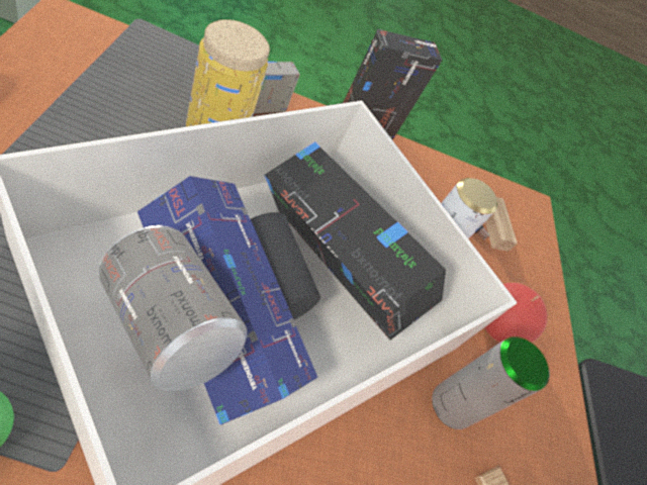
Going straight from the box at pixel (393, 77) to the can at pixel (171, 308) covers 438mm.
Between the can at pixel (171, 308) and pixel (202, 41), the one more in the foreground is the can at pixel (171, 308).
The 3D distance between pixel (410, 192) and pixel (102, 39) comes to 482mm.
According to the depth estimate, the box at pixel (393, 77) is 646mm from the camera.
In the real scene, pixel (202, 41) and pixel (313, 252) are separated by 273mm, point to point.
